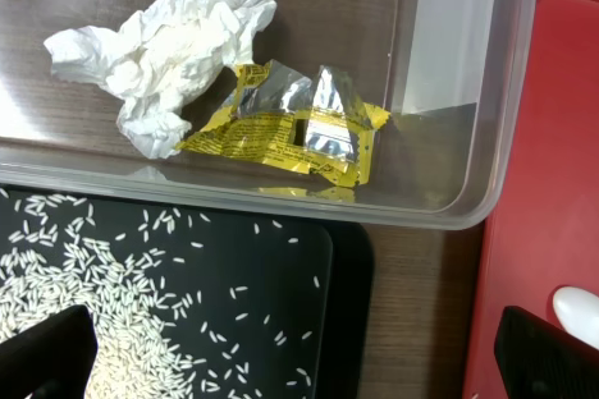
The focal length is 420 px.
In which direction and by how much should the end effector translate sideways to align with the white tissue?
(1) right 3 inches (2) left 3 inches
2
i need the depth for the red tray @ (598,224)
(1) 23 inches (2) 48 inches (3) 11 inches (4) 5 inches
3
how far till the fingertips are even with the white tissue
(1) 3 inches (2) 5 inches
2
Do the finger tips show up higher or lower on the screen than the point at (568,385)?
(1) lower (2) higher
2
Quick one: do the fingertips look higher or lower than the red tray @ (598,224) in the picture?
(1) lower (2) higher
1
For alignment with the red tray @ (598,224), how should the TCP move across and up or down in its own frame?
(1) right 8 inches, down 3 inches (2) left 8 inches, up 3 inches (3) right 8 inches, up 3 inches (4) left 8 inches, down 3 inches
1
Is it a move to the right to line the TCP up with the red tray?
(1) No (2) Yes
2
